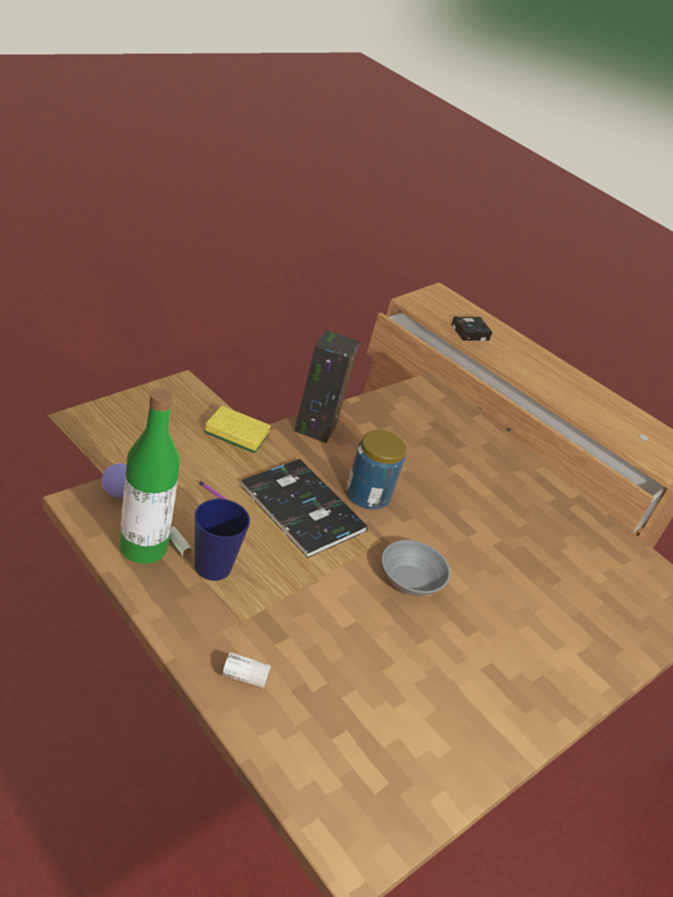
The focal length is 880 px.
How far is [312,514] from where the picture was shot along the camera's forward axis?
4.990ft

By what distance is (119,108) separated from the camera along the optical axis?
5.03 metres

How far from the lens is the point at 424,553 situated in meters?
1.49

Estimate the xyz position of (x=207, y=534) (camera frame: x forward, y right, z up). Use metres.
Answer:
(1.300, -0.190, -0.127)

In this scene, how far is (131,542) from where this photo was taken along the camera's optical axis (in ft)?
4.42

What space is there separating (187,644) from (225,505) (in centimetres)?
21.8

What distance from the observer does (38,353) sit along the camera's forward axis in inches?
123.19

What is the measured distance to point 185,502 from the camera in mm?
1493

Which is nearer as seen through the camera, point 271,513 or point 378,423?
point 271,513

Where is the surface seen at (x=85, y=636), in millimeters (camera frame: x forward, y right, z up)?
(2268, -644, -482)

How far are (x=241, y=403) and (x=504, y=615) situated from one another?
1867mm

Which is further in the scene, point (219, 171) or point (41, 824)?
point (219, 171)

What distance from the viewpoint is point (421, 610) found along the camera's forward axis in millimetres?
1426

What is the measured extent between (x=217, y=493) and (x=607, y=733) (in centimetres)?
146.2

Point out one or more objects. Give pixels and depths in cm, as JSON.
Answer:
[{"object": "ball", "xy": [115, 480], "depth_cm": 143.0}, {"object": "box", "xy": [326, 385], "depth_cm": 162.6}]

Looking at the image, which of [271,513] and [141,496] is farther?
[271,513]

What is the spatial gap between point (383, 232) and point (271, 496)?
3241mm

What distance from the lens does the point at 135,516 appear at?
130.9 cm
